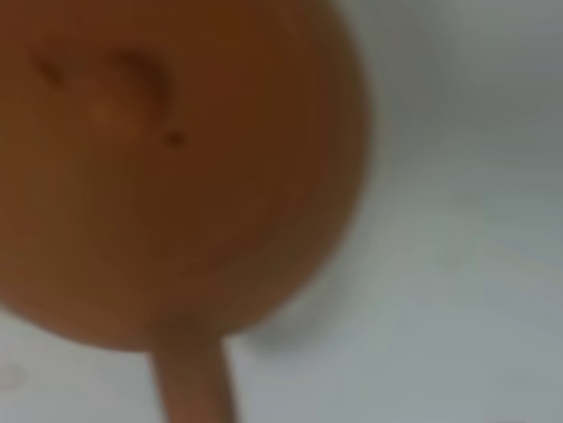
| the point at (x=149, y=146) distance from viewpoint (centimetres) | 18.5 |
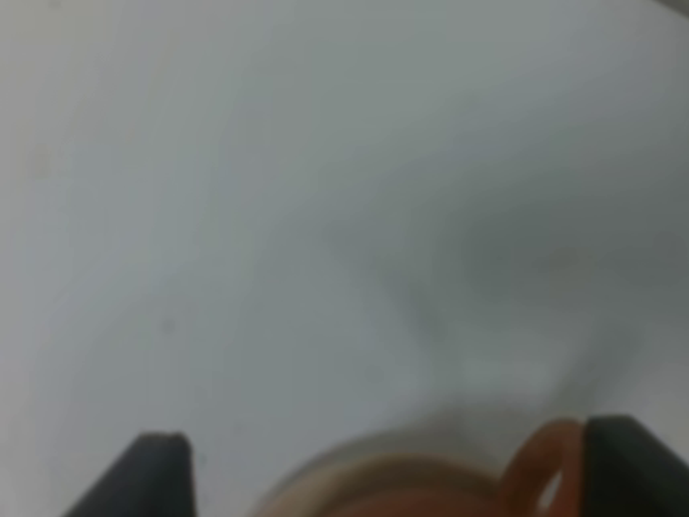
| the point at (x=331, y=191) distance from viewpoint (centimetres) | 27.1 |
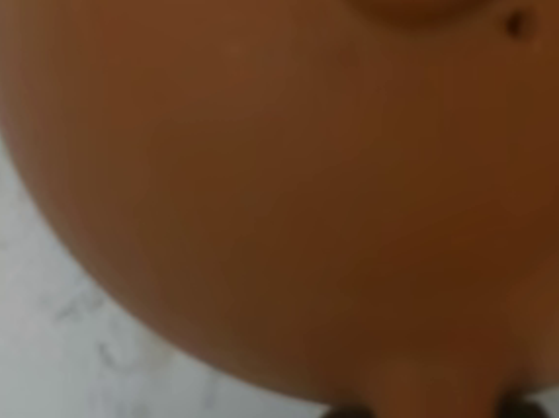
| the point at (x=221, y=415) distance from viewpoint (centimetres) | 17.8 |
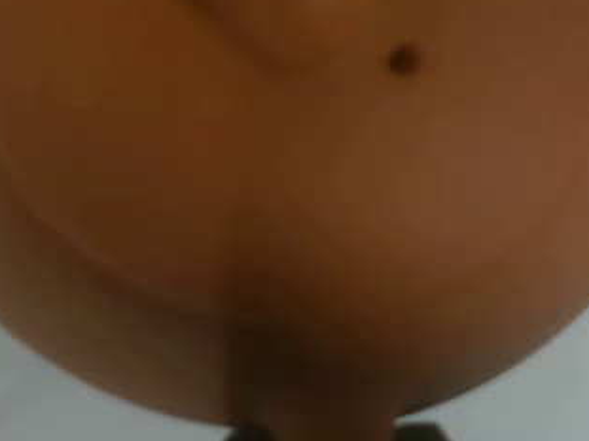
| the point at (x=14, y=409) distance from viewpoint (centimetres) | 42.0 |
